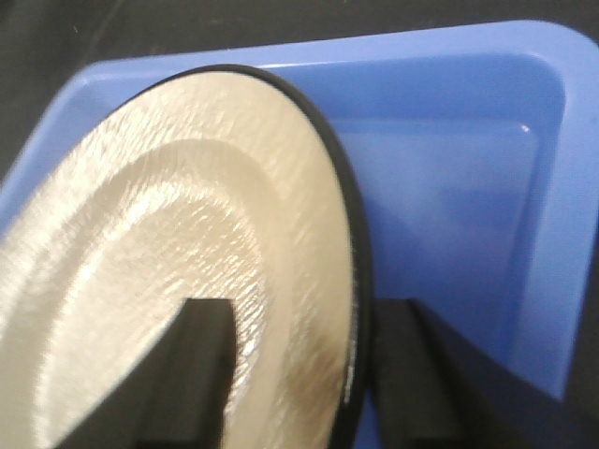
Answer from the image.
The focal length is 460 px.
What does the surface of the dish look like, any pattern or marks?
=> It's a mostly plain cream surface with small bright glints of light on it.
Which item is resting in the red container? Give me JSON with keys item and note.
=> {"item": "round plate-like dish", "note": "the container is blue, not red"}
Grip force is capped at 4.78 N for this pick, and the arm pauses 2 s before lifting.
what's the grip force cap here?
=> 4.78 N
Determine whether point (581, 48) or the tray seen at (449, 168) is closer to the camera.
=> point (581, 48)
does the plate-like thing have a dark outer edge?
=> Yes, it does.
